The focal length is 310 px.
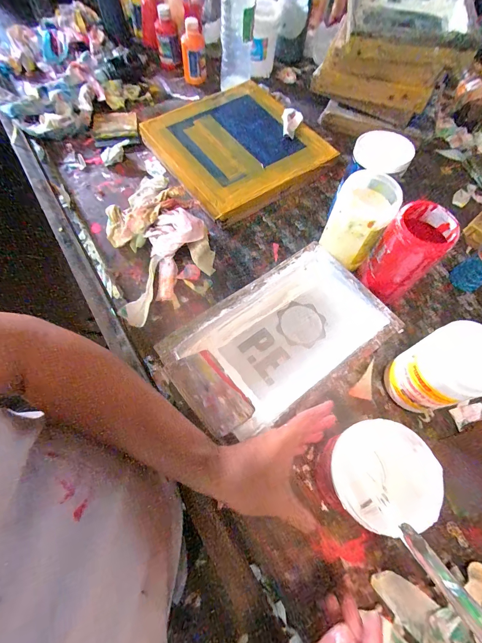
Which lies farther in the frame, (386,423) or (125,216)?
(125,216)

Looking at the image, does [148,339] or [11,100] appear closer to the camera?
[148,339]

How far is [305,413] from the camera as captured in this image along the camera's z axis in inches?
14.75

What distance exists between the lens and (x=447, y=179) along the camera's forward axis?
77.1 cm

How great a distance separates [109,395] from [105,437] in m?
0.04

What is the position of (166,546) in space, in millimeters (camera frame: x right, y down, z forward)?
(-79, 239, 326)

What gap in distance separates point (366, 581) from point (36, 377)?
18.44 inches

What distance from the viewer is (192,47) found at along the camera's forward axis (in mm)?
830

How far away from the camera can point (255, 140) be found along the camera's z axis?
732mm

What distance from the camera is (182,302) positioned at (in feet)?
1.85

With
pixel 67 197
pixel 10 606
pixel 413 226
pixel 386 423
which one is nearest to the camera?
pixel 10 606

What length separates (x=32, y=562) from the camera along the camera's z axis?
210 mm

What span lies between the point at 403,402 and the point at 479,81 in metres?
0.95

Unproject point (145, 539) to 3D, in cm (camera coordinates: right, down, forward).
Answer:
(-9.4, 21.3, 30.0)

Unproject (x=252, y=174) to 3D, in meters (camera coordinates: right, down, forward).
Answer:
(0.025, -0.324, 0.676)

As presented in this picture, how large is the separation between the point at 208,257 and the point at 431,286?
451 millimetres

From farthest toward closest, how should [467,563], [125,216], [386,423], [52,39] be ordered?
1. [52,39]
2. [125,216]
3. [467,563]
4. [386,423]

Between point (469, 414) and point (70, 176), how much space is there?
919 mm

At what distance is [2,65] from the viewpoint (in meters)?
0.87

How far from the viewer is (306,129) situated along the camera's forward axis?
2.455ft

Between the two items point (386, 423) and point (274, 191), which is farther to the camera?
point (274, 191)

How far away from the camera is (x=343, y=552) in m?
0.41

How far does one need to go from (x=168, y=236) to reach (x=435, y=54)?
701 millimetres
